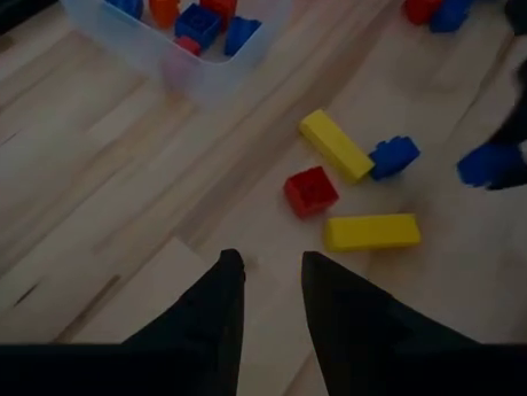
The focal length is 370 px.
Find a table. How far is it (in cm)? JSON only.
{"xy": [446, 237], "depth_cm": 32.3}
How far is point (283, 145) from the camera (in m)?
0.34
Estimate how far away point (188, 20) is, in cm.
34.9
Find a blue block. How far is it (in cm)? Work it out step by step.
Position in the image: (394, 156)
Opposite edges: (373, 165), (415, 144)
Size in pixels = √((415 - 373)² + (165 - 144)²) = 47 px
Real size ≈ 3.9 cm
Distance = focal length · real size / size in pixels = 370 · 3.9 / 47 = 30.7 cm
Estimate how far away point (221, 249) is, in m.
0.29
